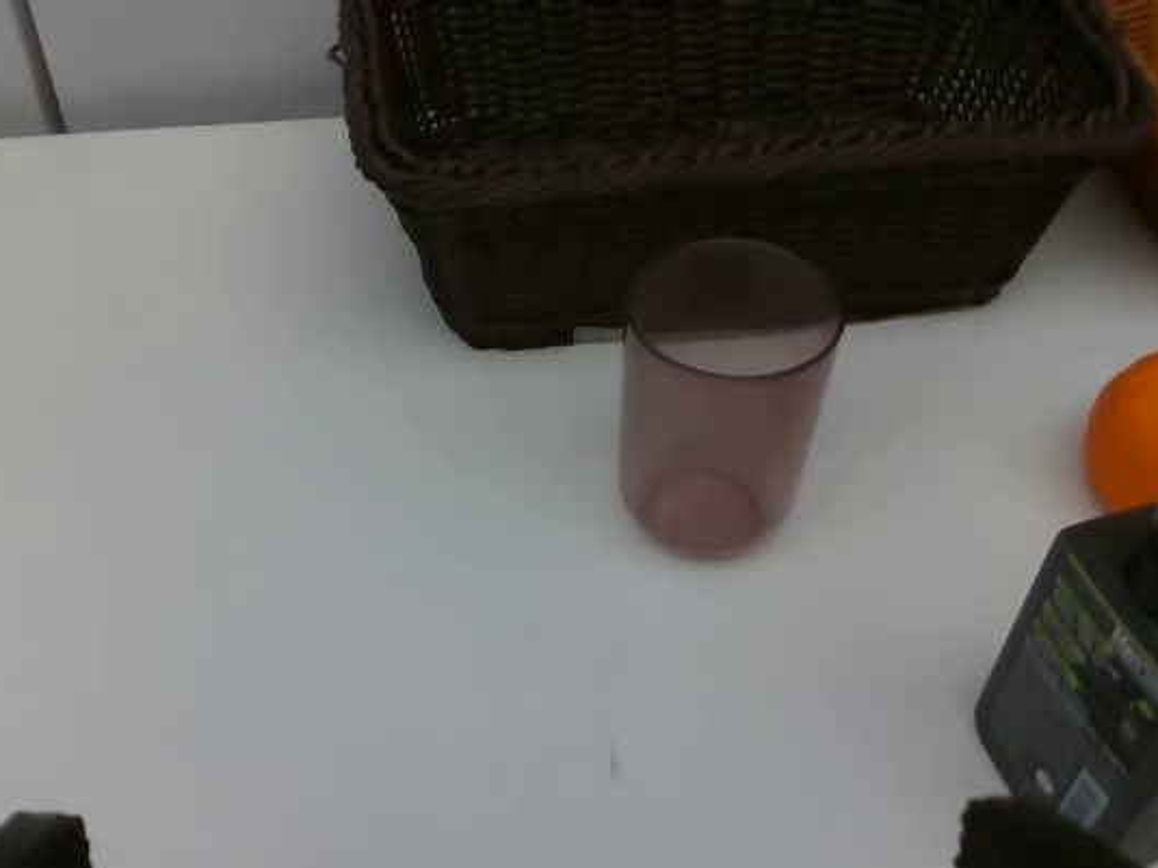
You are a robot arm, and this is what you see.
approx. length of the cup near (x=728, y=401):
11.3 centimetres
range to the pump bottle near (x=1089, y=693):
36.1 centimetres
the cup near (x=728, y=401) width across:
6.5 centimetres
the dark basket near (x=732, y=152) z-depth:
47.1 centimetres
